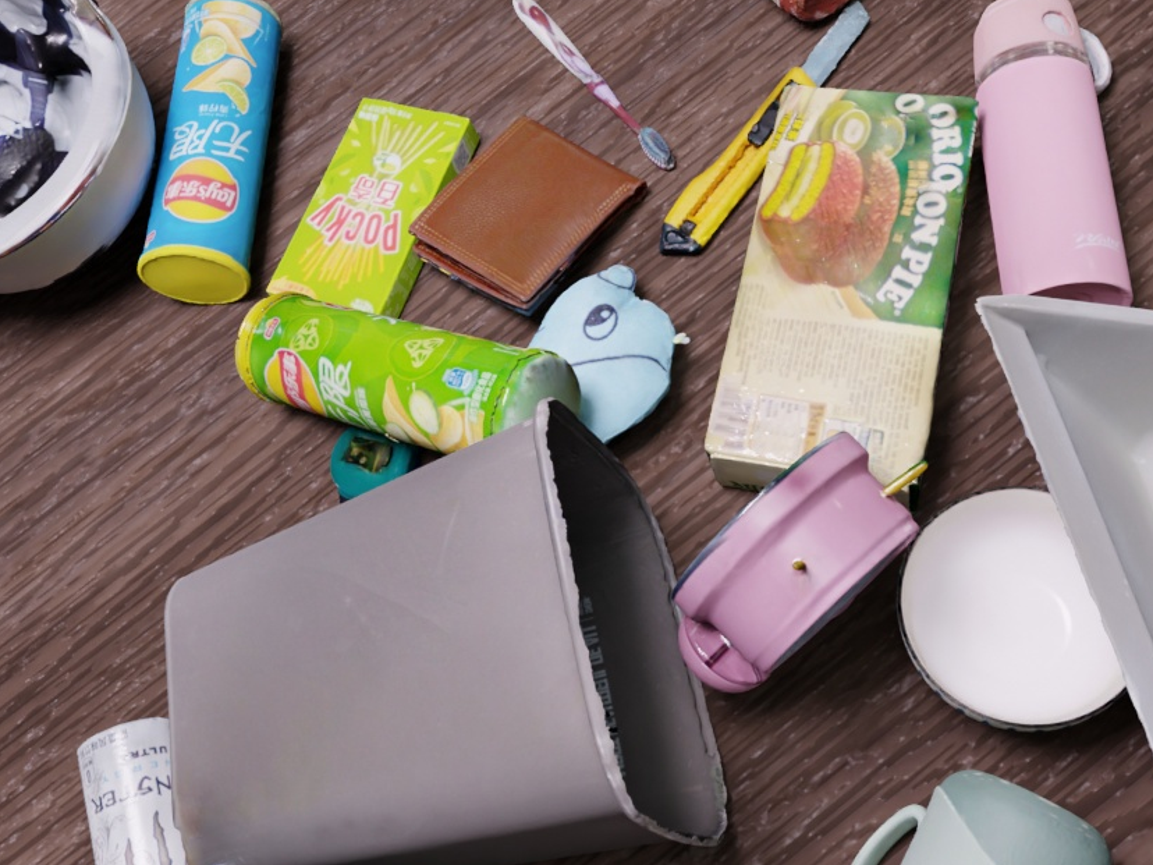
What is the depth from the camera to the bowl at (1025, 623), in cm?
63.2
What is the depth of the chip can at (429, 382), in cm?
73.3
